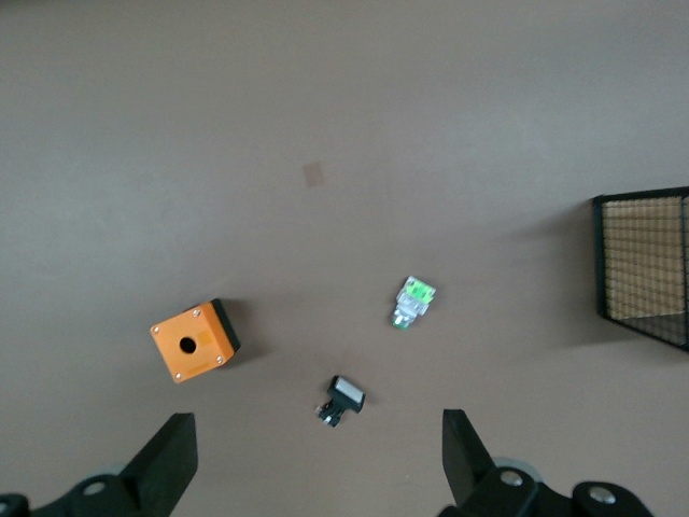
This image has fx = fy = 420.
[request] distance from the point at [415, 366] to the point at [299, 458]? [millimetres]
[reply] The point at [415, 366] and the point at [299, 458] are 209 millimeters apart.
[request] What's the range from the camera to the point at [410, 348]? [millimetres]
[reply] From the lens, the point at [410, 348] is about 559 millimeters away.
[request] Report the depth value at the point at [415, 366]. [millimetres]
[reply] Measured from the camera, the point at [415, 366] is 561 millimeters away.
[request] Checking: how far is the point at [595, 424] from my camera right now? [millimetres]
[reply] The point at [595, 424] is at a depth of 558 millimeters.
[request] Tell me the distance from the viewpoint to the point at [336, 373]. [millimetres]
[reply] The camera depth at the point at [336, 373] is 567 millimeters.
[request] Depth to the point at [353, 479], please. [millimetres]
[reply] The distance between the lens and the point at [353, 479] is 584 millimeters.
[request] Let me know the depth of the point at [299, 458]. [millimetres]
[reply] The z-distance from the camera to the point at [299, 458] is 584 millimeters.
